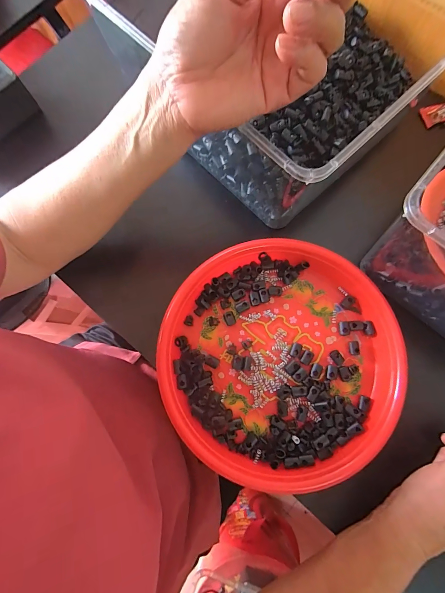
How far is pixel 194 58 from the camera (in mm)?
169

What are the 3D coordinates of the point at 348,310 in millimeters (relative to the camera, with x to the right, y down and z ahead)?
(139, 15, 322)

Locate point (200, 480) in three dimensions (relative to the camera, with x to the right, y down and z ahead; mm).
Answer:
(-28, 234, 370)

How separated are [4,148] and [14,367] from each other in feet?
1.031

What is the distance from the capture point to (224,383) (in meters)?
0.306

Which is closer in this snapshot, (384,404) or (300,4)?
(300,4)

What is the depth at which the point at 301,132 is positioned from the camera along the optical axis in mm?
299

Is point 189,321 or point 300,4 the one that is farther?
point 189,321

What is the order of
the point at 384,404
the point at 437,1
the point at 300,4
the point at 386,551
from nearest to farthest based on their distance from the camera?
1. the point at 300,4
2. the point at 386,551
3. the point at 384,404
4. the point at 437,1

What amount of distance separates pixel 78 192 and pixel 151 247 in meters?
0.206

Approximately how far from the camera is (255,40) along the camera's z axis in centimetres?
18.4

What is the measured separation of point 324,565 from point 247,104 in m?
0.375

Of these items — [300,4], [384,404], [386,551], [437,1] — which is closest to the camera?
[300,4]

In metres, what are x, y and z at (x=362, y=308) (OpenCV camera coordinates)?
(0.153, 0.013, 0.319)

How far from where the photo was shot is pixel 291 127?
0.298 m

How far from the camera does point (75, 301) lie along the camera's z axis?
30.24 inches

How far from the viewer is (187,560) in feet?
1.123

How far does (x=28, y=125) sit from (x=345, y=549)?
591mm

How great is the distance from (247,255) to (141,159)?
0.484 feet

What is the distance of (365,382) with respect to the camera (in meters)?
0.305

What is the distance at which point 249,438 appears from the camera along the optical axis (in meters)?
0.293

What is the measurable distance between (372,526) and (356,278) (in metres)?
0.230

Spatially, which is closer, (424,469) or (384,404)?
(424,469)
